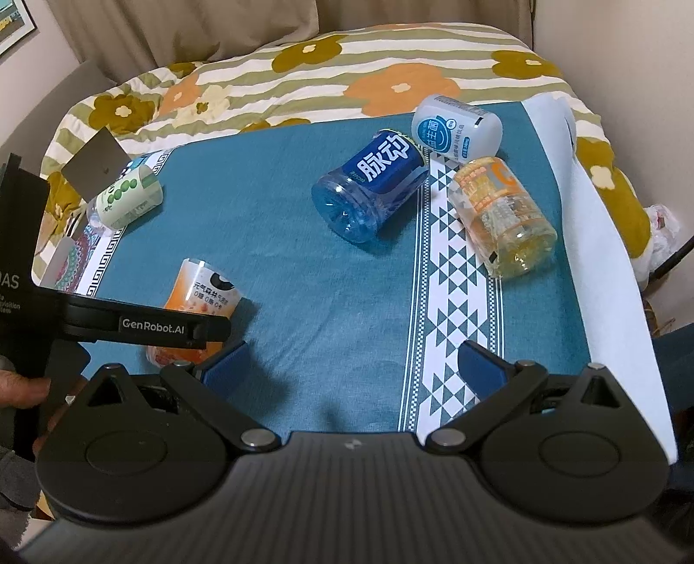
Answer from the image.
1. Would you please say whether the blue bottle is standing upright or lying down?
Lying on its side.
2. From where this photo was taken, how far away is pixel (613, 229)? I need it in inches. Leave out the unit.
6.6
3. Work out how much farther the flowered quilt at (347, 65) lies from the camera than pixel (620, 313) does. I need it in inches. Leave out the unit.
27.0
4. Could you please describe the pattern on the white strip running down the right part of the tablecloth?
It has a geometric pattern of teal triangles and diamond shapes on white.
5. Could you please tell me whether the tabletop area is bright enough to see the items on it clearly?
Yes, the tabletop area is lit well enough for the items on it to be seen clearly.
